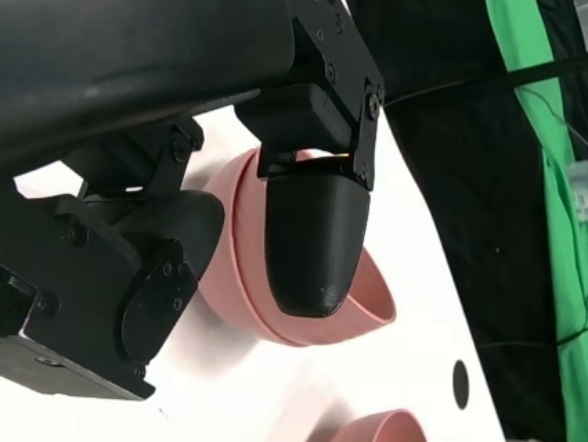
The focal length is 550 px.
* **the surface at (58, 78) camera range:** 6 centimeters
* **direct distance the surface at (408, 417)–the surface at (58, 78):** 39 centimeters
* **measured distance the surface at (453, 347) to the surface at (574, 17):** 94 centimeters
* **the surface at (552, 28) → the surface at (547, 56) length:** 16 centimeters
* **distant one of the surface at (547, 56), the surface at (574, 17):** the surface at (574, 17)
* **viewer distance to the surface at (408, 417):** 40 centimeters
* **the surface at (170, 2) camera range:** 7 centimeters
* **depth to the surface at (453, 347):** 66 centimeters
